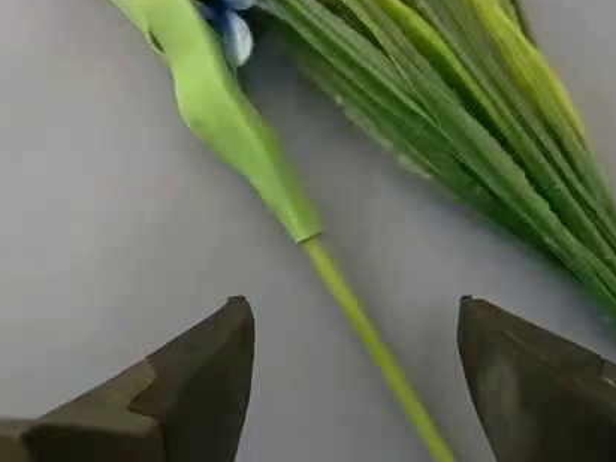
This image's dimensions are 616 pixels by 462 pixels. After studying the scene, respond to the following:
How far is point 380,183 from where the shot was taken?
0.13 metres

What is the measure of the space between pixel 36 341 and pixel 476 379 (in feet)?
0.37

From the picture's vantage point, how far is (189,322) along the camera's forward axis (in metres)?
0.13

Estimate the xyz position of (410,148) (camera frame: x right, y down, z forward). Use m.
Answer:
(0.026, -0.021, 0.124)

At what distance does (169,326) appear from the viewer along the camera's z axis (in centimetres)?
12.9

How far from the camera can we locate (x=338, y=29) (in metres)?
0.12

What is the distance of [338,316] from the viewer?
0.13m

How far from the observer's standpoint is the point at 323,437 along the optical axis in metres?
0.12

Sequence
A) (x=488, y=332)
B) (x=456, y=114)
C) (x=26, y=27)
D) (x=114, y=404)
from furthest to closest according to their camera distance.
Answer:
(x=26, y=27) → (x=456, y=114) → (x=488, y=332) → (x=114, y=404)

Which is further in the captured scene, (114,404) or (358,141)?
(358,141)

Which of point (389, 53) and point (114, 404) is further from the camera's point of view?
point (389, 53)

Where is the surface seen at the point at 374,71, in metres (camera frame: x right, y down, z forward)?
(0.017, -0.040, 0.120)

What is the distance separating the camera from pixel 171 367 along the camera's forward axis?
71 millimetres

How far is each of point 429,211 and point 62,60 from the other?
0.11m

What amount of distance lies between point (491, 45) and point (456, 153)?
0.03 m

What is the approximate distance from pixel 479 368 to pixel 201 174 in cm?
8.6

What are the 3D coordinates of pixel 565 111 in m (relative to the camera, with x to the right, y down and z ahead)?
(0.066, -0.031, 0.122)

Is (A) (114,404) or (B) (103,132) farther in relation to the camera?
(B) (103,132)

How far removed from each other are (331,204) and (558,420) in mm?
76

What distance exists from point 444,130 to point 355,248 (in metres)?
0.04

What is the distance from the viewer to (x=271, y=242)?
13.0cm

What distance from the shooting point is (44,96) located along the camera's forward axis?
0.461 feet

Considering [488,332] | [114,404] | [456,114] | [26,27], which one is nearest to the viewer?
[114,404]
